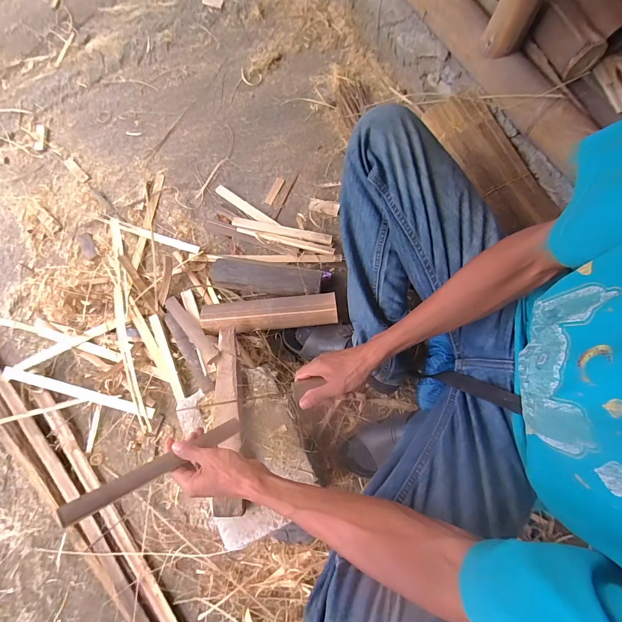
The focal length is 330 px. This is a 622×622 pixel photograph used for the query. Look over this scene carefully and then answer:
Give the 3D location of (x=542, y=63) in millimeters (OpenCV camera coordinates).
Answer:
(443, -474, 623)

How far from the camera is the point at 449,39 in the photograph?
0.682 meters

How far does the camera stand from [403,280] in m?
0.559

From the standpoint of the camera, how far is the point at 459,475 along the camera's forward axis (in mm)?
402

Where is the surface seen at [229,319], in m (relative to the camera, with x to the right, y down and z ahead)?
(-0.166, 0.018, 0.665)

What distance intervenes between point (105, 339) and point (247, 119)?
0.657 meters

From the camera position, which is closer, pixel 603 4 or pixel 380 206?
pixel 380 206

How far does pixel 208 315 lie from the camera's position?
26.43 inches

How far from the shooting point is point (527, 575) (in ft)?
0.760

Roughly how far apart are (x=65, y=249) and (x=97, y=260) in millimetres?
86

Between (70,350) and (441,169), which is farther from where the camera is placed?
(70,350)

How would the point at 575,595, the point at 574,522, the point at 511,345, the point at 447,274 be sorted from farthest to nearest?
1. the point at 447,274
2. the point at 511,345
3. the point at 574,522
4. the point at 575,595

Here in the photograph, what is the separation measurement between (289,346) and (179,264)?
1.091ft

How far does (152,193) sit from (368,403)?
2.383ft

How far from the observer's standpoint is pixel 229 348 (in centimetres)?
61.7

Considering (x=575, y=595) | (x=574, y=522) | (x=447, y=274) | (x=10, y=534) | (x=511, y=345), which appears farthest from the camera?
(x=10, y=534)

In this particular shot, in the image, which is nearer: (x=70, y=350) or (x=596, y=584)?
(x=596, y=584)

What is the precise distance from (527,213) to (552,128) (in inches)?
6.05

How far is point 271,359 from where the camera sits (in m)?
0.684

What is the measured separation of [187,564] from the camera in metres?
0.651

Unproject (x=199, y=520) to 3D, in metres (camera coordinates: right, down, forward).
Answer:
(-0.230, 0.432, 0.670)

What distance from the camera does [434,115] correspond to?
0.689 m

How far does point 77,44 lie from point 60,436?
109.2 cm
